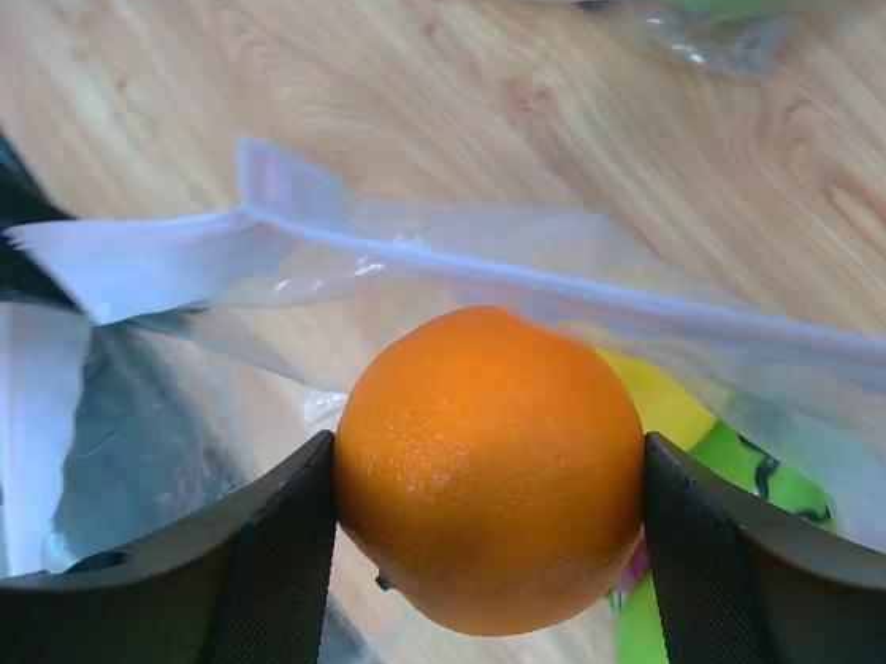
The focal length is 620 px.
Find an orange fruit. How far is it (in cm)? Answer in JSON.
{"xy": [488, 466], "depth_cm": 11.6}
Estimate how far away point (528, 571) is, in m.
0.118
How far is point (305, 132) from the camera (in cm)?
36.5
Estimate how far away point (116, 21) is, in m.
0.392
